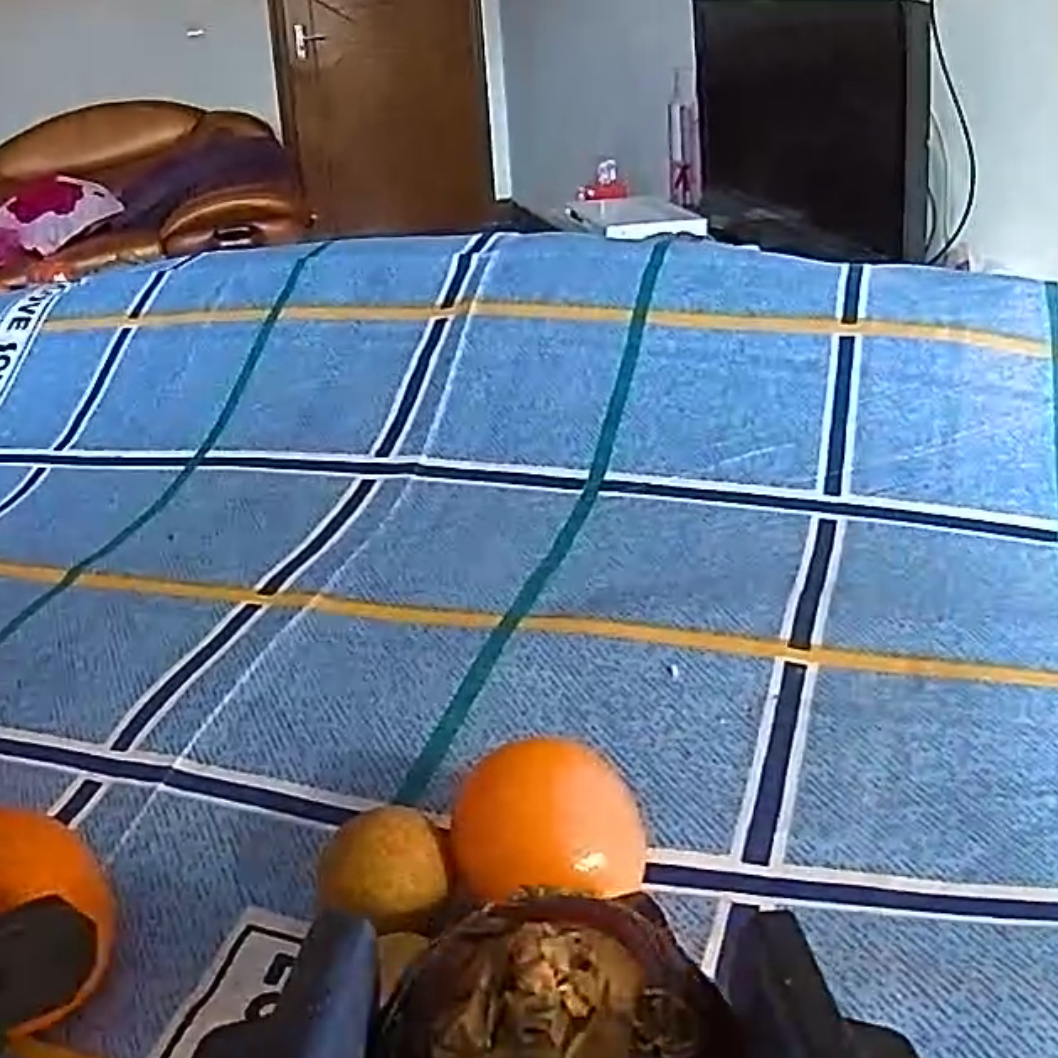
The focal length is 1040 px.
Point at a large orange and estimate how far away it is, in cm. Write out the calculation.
Position in the image: (539, 814)
Edges: (452, 821), (640, 813)
Size in the image = √((640 - 452)² + (821 - 813)²) = 188 px
Actual size ≈ 3.4 cm
Distance from the camera = focal length × actual size / size in the image = 1040 × 3.4 / 188 = 18.8 cm
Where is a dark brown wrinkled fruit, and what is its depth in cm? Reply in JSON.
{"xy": [549, 1057], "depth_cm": 10.3}
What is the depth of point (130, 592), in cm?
31.2
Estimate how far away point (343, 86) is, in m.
3.78
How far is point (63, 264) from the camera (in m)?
2.74
